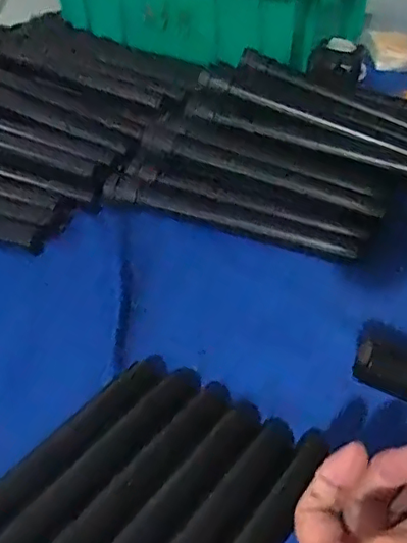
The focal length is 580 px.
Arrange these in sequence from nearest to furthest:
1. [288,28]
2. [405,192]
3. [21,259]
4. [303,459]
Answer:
[303,459] → [21,259] → [405,192] → [288,28]

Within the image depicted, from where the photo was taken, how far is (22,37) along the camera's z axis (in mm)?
726

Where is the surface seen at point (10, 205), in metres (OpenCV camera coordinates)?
(-0.183, -0.063, 0.570)

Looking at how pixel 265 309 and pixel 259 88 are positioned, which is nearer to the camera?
pixel 265 309

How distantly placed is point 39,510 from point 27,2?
46.00 inches

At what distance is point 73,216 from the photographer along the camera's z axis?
0.561 meters

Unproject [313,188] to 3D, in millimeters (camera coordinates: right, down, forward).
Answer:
(104, -78, 540)

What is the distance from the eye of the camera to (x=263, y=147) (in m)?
0.595

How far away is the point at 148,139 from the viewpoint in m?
0.607

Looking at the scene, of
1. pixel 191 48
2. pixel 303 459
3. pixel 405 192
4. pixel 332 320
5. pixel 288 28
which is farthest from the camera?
pixel 191 48

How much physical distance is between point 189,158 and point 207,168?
2.3 centimetres

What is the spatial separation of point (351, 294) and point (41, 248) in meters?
0.274

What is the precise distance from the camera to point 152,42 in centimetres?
88.3

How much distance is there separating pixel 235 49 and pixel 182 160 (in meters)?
0.317

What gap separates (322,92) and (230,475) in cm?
46.3

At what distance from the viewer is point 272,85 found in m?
0.653

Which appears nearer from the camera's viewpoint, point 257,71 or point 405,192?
point 405,192

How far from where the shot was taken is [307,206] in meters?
0.538

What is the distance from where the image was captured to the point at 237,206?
55.7cm

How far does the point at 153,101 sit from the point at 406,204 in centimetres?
29.1

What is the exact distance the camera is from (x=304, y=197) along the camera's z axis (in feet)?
1.771

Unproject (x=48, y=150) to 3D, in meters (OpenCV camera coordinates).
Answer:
(-0.160, -0.126, 0.619)
